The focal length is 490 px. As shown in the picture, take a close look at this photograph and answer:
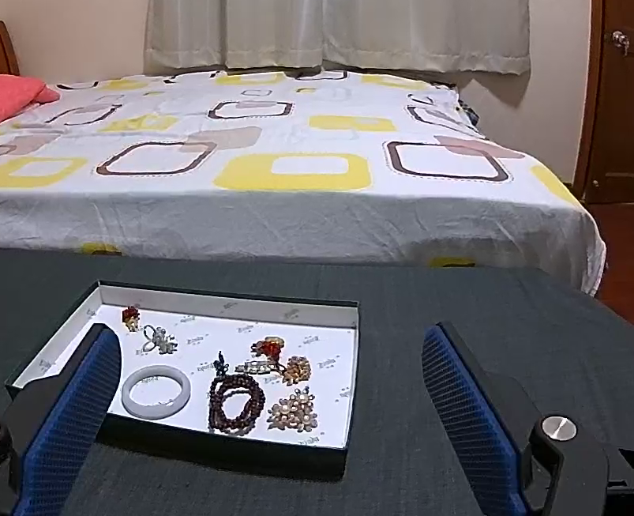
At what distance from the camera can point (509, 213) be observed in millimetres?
714

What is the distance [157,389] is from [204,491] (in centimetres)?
13.6

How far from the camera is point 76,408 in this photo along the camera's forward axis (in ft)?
0.283

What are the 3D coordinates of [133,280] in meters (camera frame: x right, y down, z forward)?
(-0.267, 0.037, 0.678)

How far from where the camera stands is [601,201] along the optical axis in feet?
7.163

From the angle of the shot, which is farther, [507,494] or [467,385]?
[467,385]

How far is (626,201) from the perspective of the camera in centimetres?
218.2

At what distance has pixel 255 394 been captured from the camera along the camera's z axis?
0.449 meters

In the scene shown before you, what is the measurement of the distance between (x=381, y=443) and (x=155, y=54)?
200.4 cm

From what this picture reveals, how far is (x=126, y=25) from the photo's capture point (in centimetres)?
192.2

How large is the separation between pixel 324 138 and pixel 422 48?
110.4 cm

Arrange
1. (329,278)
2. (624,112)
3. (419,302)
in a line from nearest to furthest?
(419,302), (329,278), (624,112)

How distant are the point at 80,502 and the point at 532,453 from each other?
378mm

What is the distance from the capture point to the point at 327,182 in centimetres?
76.5

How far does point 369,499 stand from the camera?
35.5cm

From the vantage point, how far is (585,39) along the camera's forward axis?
72.60 inches

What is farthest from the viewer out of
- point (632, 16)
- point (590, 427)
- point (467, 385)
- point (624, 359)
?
point (632, 16)

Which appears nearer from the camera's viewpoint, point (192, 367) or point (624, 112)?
point (192, 367)

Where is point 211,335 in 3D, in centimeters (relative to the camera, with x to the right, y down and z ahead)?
(-11.7, 8.9, 53.7)

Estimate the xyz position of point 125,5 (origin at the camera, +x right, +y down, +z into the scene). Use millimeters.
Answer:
(-861, -1140, 1880)

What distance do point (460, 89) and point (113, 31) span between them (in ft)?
5.283

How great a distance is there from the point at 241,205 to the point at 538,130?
1.831 m

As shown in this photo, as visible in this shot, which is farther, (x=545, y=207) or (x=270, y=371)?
(x=545, y=207)
